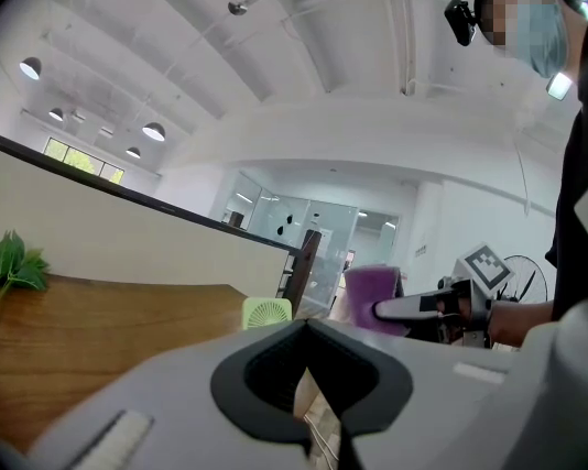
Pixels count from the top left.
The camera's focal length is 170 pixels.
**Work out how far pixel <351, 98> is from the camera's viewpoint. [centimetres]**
Maybe 208.3 centimetres.

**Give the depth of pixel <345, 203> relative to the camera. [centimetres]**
It's 376.3 centimetres away.

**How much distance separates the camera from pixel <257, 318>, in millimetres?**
It's 331 millimetres away.

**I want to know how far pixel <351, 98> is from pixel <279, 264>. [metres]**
roughly 2.702 metres

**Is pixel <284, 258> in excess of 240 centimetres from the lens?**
No

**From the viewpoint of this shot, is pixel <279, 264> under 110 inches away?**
Yes

